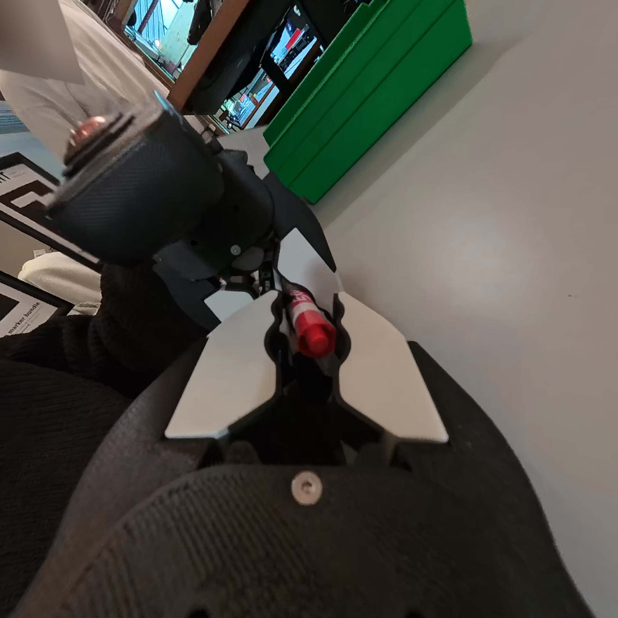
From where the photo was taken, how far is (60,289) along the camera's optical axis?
91.9 centimetres

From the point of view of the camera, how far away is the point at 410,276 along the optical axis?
0.204 meters

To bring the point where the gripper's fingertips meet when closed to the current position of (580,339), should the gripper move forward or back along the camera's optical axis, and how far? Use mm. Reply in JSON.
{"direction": "back", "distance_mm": 29}

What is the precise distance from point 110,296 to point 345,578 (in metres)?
0.294

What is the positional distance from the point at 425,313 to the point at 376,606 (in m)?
0.163

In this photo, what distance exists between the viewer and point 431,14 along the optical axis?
0.934ft

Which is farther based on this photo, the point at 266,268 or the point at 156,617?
the point at 266,268

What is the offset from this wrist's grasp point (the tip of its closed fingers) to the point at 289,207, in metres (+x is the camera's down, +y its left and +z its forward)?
(-0.054, 0.011, 0.009)

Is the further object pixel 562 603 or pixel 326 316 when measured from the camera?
pixel 326 316

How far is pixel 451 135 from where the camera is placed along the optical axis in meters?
0.255

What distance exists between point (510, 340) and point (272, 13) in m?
0.765

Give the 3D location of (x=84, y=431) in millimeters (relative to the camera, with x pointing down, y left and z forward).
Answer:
(106, 194, 224)

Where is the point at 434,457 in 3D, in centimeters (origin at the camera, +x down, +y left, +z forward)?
(3.4, -2.9, 6.0)

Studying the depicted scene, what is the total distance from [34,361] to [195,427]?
335mm

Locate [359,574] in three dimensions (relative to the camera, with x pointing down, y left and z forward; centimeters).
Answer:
(4.2, -0.8, 4.1)

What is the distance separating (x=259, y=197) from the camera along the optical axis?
5.74 inches

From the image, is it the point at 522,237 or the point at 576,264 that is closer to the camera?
the point at 576,264

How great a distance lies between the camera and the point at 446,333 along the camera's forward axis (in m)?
0.162

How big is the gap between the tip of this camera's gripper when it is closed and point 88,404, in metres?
0.245

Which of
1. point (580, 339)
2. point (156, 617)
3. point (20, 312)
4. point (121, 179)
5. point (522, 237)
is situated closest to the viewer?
point (156, 617)

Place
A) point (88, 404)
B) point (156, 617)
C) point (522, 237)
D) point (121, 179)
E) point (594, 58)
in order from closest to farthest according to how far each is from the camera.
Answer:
point (156, 617) < point (121, 179) < point (522, 237) < point (594, 58) < point (88, 404)

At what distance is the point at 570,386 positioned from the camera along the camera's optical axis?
11.2 cm

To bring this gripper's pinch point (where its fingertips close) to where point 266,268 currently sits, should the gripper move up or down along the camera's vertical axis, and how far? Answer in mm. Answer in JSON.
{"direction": "up", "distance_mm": 22}

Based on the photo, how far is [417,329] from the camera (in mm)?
177

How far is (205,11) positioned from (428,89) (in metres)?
0.719

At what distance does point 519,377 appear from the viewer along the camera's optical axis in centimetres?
12.6

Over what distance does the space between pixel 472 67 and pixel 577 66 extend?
0.132m
